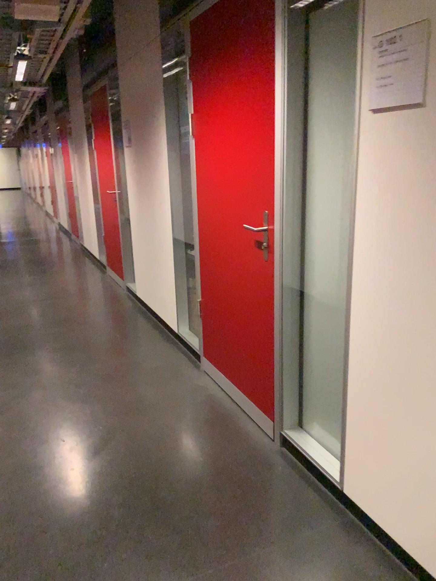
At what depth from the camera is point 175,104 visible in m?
3.17

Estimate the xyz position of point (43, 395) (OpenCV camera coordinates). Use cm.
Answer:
(-106, 67, 293)

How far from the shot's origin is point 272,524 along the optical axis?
1.85 m

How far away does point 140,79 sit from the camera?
3797 mm

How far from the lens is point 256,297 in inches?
93.3

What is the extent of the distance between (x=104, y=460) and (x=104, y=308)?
244 centimetres

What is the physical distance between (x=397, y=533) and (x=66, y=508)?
4.19 ft

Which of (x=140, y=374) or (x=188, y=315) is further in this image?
(x=188, y=315)

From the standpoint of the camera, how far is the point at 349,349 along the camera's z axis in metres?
1.72

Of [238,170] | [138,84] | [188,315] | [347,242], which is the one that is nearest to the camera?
[347,242]

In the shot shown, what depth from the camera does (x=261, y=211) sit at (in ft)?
7.27

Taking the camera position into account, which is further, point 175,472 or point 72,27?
point 72,27

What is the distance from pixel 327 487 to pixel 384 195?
1239mm

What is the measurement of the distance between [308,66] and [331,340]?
1111 mm

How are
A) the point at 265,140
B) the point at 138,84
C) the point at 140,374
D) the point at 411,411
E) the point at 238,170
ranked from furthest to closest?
the point at 138,84 → the point at 140,374 → the point at 238,170 → the point at 265,140 → the point at 411,411

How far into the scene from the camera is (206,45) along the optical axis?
2.57m

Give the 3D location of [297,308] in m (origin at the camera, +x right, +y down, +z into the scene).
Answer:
(0.36, 0.11, 2.18)

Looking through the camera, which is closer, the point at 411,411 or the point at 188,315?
the point at 411,411

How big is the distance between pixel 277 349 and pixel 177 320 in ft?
5.24

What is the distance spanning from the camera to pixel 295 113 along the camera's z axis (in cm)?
197

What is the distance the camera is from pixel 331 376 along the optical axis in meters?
2.05

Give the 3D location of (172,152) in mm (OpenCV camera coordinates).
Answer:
(-306, -908, 3318)

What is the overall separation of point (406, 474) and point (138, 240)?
330 centimetres
